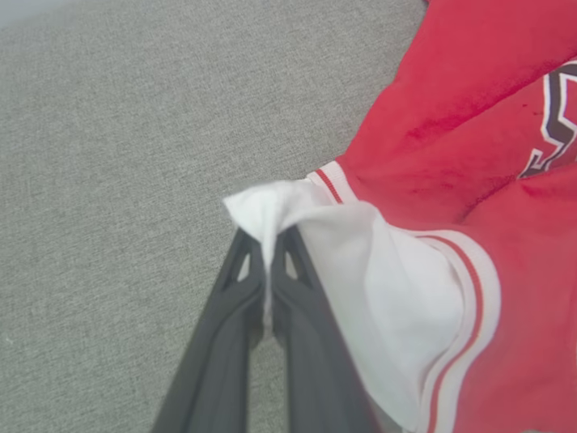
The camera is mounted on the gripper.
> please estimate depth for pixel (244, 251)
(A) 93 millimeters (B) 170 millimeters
(A) 93 millimeters
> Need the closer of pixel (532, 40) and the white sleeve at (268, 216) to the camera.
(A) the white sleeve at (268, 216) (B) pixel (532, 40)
(A) the white sleeve at (268, 216)
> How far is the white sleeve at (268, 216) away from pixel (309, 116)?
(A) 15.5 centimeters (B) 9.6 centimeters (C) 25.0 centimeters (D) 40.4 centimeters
(A) 15.5 centimeters
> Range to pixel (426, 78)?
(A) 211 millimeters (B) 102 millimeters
(A) 211 millimeters
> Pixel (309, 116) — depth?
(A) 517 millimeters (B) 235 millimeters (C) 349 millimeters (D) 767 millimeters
(B) 235 millimeters
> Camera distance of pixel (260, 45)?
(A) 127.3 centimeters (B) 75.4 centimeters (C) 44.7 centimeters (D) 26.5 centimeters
(D) 26.5 centimeters
